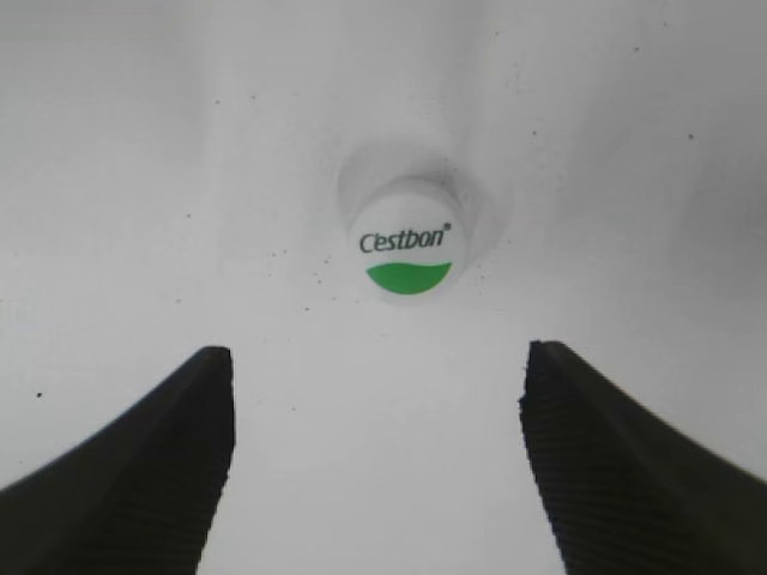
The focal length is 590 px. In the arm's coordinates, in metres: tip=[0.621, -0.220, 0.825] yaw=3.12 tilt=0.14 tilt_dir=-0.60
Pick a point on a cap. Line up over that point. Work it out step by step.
Cap: at (408, 243)
Going straight down, the gripper lands at: (392, 325)
Gap right in the picture ~ 0.003 m
Gap up in the picture ~ 0.025 m
Picture right, in the arm's axes = (cos(yaw), sin(yaw)) = (cos(3.12), sin(3.12)) = (-1.000, 0.022)
Picture up, in the arm's axes = (-sin(yaw), cos(yaw)) = (-0.022, -1.000)
Move = gap right * picture right + gap up * picture up = 0.003 * (-1.000, 0.022) + 0.025 * (-0.022, -1.000) = (-0.004, -0.025) m
Goal = tip + move = (0.621, -0.220) + (-0.004, -0.025) = (0.617, -0.245) m
Distance to move = sqrt((-0.004)**2 + (-0.025)**2) = 0.025 m
Lined up already (within 0.02 m)? 0.025 >= 0.02, so no
